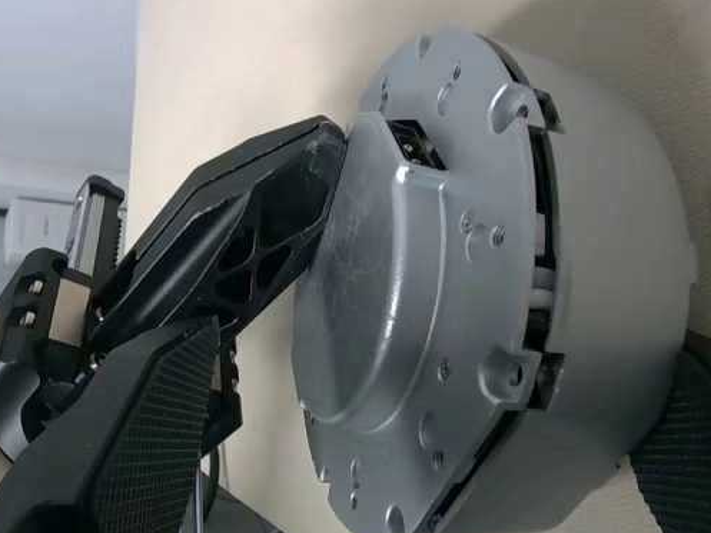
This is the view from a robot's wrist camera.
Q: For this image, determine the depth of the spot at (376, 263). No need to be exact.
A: Maybe 0.09 metres.
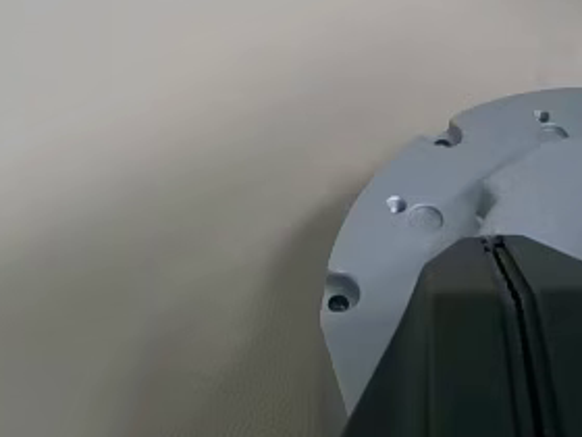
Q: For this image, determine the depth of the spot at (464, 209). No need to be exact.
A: Maybe 0.12 metres.
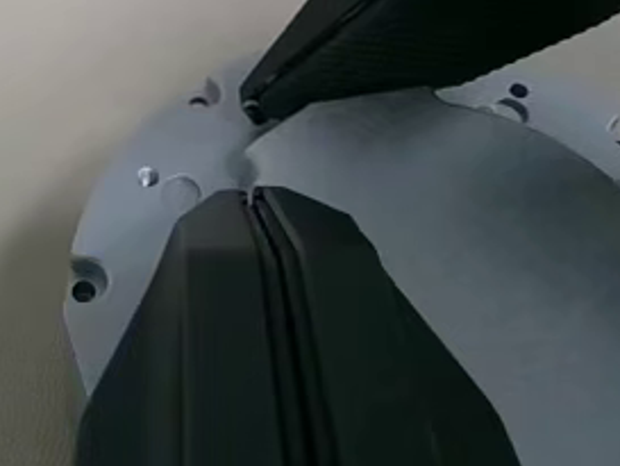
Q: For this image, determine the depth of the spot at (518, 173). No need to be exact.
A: Maybe 0.13 metres.
